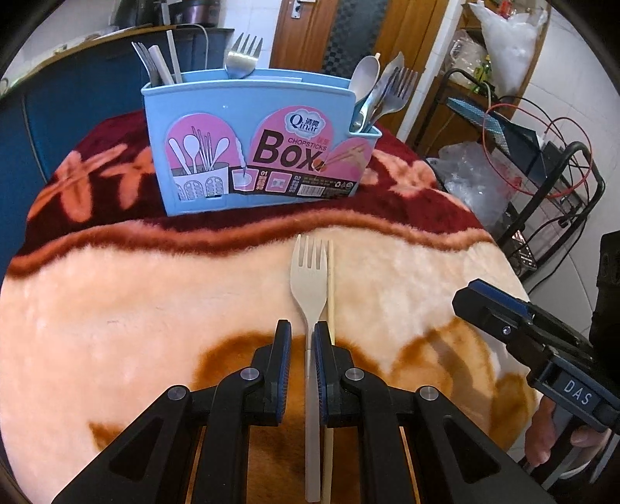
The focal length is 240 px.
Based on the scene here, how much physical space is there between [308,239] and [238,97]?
0.369ft

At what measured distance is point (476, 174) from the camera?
37.1 centimetres

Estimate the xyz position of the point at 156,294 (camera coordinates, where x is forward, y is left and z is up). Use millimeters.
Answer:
(129, 93, -18)

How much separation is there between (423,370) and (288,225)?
14.6 centimetres

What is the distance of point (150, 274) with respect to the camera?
0.135 m

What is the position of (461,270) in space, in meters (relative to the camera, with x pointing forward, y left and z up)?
(0.199, -0.153, -0.005)

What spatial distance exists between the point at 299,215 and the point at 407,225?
4.25 inches

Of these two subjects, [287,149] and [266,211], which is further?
[266,211]

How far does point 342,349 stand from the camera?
0.313 feet

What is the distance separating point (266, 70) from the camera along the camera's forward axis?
14.9 centimetres

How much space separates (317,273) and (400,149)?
302 millimetres

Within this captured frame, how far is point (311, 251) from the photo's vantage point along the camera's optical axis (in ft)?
0.558

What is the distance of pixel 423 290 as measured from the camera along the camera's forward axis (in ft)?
0.570

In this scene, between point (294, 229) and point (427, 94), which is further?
point (427, 94)

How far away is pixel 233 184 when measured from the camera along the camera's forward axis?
16.9 centimetres

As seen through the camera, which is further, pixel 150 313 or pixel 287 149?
pixel 287 149

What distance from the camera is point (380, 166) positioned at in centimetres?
28.6

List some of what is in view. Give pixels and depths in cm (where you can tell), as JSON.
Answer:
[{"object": "box", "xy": [255, 154], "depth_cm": 15.4}, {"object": "blanket", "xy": [154, 291], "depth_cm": 13.0}, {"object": "metal fork", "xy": [240, 58]}]
